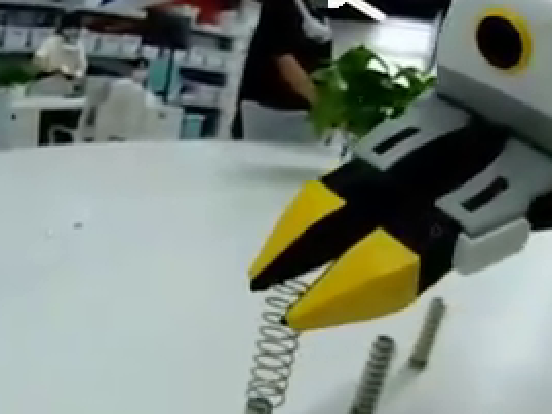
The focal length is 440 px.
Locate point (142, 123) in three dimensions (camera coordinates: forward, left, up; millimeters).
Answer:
(2835, 908, 581)

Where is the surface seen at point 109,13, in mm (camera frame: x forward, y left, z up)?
(4334, 1906, 2232)

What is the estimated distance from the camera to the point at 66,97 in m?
2.795

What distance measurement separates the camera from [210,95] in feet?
15.511

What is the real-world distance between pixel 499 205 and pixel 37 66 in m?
4.017

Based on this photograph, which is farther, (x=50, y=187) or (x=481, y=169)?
(x=50, y=187)

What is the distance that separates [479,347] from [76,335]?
13.47 inches

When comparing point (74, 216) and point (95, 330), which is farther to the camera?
point (74, 216)

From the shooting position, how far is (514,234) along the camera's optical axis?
0.481 feet

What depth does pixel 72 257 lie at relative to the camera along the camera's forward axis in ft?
1.354

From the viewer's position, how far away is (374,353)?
0.756 ft

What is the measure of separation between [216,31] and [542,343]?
5011 millimetres

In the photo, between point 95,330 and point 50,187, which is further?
point 50,187

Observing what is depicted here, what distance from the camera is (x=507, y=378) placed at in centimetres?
30.5

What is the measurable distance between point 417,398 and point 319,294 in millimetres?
183

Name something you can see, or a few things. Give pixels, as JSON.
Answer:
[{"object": "spring", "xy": [271, 357]}]

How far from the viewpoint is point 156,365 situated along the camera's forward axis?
0.268m

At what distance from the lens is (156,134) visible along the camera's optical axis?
2966mm
